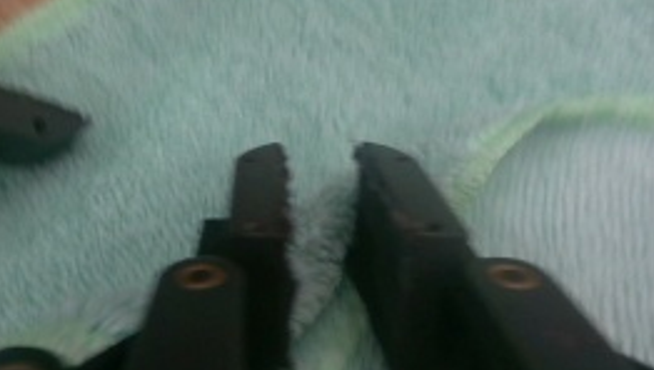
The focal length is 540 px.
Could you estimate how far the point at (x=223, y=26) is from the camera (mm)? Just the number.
143
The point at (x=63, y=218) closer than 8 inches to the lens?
yes
